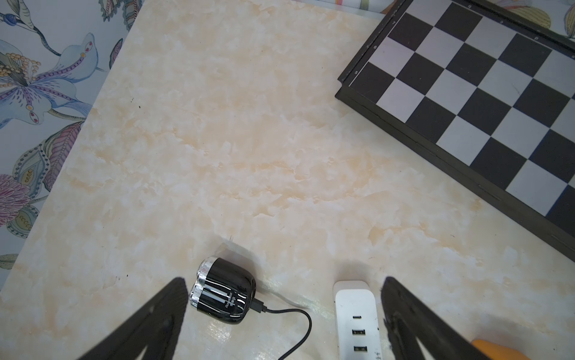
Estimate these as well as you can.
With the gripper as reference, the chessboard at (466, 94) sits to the right.
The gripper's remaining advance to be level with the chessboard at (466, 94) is 15.9 centimeters.
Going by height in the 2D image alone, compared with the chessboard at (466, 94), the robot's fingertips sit lower.
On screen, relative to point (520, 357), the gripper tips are higher.
